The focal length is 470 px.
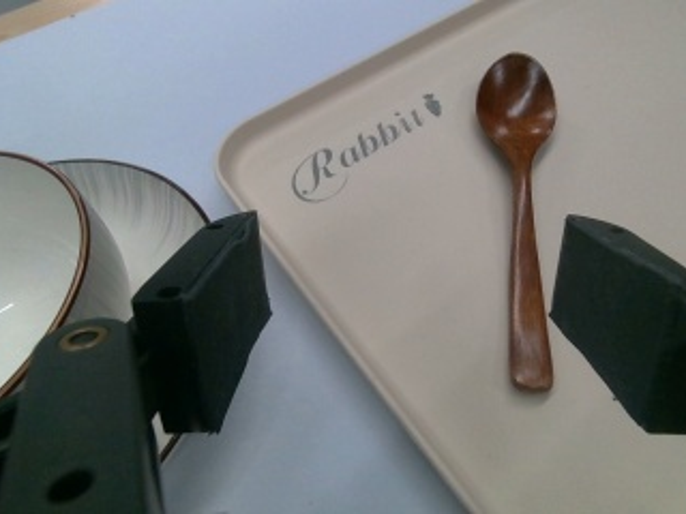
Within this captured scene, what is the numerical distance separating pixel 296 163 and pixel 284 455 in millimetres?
146

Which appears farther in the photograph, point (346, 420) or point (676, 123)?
point (676, 123)

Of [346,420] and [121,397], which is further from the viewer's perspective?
[346,420]

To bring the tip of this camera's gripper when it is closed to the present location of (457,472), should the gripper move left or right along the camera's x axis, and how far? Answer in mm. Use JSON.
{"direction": "right", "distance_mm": 27}

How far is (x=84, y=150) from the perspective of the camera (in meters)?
0.285

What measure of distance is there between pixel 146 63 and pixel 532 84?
0.255 metres

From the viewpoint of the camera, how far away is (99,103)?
30.9 cm

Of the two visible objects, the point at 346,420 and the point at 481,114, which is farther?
the point at 481,114

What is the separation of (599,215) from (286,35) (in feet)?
0.786

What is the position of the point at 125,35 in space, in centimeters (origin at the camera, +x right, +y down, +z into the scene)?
(-15.9, -16.3, 35.3)

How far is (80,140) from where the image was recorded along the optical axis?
29.1cm

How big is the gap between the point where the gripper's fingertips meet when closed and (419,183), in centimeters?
13.3

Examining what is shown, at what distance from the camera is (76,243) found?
181mm

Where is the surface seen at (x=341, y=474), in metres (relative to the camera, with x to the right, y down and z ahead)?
(0.000, 0.078, 0.167)

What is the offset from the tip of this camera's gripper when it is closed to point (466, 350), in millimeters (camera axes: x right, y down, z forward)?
(36, 42, 76)

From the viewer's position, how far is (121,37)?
35.2 centimetres

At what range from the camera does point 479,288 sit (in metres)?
0.197

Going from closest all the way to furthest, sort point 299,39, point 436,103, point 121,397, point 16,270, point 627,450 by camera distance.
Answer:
point 121,397, point 627,450, point 16,270, point 436,103, point 299,39

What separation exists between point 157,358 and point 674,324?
8.4 centimetres

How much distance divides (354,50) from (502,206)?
0.159m

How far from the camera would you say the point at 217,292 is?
85mm

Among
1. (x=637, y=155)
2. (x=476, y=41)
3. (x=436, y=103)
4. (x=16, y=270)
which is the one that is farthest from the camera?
(x=476, y=41)

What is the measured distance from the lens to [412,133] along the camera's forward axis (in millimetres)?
253

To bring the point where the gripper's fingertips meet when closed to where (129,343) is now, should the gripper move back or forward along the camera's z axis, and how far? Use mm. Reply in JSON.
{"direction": "back", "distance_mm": 33}

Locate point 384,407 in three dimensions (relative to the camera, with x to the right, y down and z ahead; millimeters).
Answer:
(16, 58, 178)

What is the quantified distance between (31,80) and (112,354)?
1.133ft

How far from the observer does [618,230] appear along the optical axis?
0.307 feet
